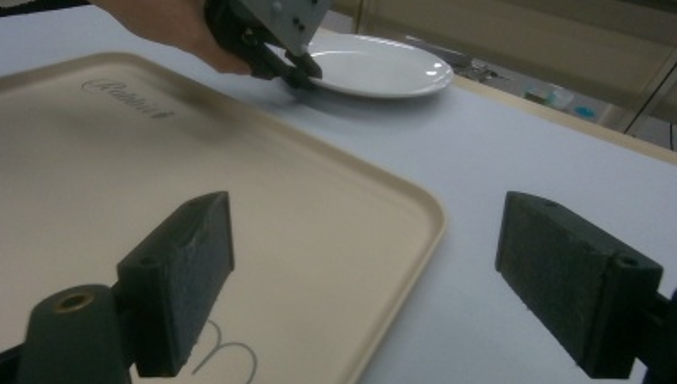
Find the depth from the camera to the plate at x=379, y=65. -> around 0.46 m
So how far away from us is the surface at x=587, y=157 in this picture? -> around 0.36 m
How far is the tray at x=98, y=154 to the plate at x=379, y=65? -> around 0.32 m
